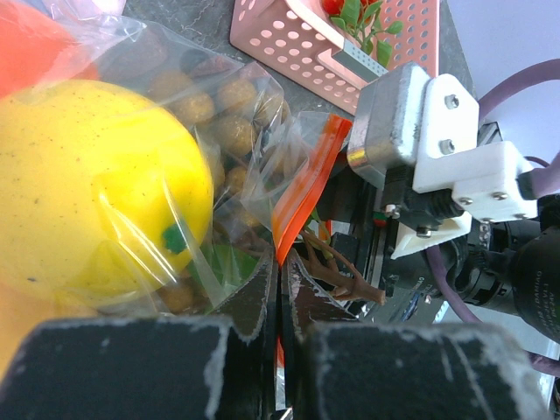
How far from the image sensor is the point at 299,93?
1.110ft

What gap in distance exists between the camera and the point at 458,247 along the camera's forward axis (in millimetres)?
177

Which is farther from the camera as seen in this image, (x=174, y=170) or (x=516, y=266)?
(x=516, y=266)

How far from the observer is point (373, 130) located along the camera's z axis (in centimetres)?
11.7

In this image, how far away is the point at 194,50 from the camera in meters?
0.260

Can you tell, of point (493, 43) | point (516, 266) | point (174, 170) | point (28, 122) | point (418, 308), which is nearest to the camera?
point (28, 122)

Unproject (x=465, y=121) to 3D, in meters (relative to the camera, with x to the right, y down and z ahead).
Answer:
(0.065, -0.032, 0.123)

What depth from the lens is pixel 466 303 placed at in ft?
0.629

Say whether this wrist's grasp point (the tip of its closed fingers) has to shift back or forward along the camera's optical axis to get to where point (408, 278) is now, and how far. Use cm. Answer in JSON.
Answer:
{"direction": "forward", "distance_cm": 3.8}

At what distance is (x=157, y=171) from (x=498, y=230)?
0.174 metres

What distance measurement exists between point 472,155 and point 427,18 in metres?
0.348

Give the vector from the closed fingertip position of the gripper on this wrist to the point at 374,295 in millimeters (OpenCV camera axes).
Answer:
(41, 18, 0)

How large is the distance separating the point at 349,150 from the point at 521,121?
700mm

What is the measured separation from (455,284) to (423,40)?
29.8cm

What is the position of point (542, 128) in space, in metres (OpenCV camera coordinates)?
(0.486, -0.154, 0.639)

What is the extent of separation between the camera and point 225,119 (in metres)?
0.174

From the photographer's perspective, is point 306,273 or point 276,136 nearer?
point 306,273

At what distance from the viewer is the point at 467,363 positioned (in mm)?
31

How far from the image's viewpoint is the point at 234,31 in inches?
10.98

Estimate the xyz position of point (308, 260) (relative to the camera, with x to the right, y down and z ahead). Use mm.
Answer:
(10, 23, 157)

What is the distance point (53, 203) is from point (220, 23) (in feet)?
0.802

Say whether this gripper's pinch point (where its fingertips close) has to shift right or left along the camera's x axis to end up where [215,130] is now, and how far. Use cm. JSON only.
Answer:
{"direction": "left", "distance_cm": 3.3}

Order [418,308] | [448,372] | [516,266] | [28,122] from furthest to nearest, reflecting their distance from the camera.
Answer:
[418,308] > [516,266] > [28,122] > [448,372]

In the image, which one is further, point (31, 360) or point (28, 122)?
point (28, 122)

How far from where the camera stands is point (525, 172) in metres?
0.096

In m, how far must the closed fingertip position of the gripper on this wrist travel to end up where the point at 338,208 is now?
0.054

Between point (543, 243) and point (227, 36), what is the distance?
0.887ft
